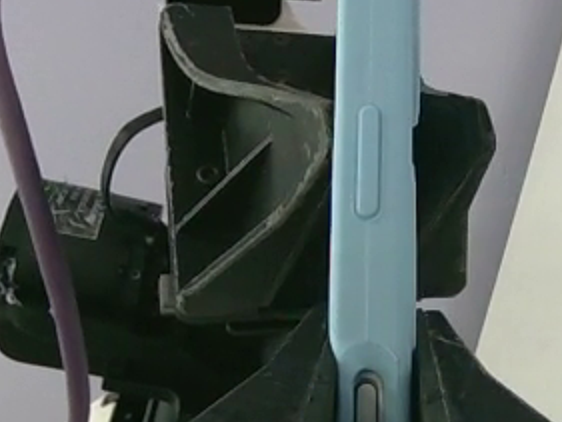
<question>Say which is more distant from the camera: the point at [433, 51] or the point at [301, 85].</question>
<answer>the point at [433, 51]</answer>
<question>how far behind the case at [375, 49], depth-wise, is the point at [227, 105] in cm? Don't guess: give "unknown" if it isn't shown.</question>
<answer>10.4 cm</answer>
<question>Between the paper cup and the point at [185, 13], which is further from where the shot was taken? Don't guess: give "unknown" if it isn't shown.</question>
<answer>unknown</answer>
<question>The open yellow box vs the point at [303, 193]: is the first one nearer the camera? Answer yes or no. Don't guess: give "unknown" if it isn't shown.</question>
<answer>unknown</answer>
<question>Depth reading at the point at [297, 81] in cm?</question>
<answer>25.8 cm</answer>
